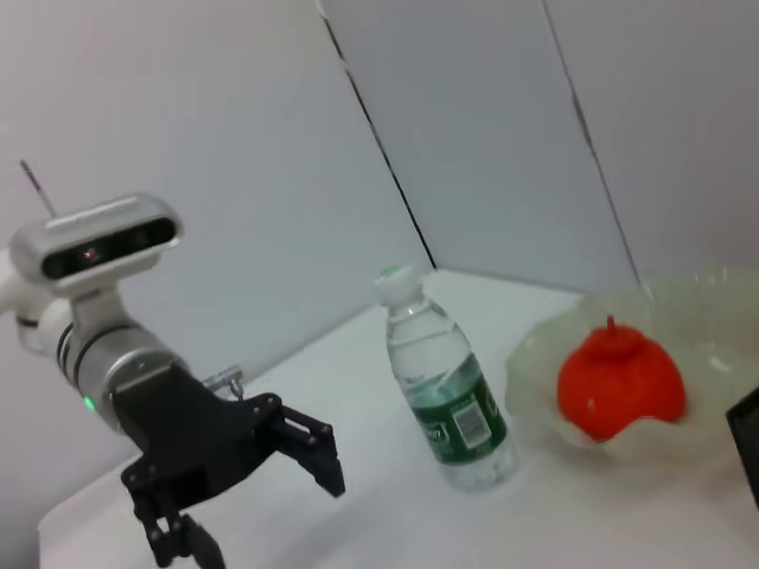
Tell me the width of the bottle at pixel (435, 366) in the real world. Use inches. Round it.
Approximately 2 inches
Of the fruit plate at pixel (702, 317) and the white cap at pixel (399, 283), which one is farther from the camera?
The fruit plate
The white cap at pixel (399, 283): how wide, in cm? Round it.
Approximately 3 centimeters
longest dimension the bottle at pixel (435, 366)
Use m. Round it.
Approximately 0.18 meters
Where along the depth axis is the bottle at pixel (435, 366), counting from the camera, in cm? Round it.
Approximately 51 centimeters
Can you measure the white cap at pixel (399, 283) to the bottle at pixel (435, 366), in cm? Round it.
Approximately 7 centimeters
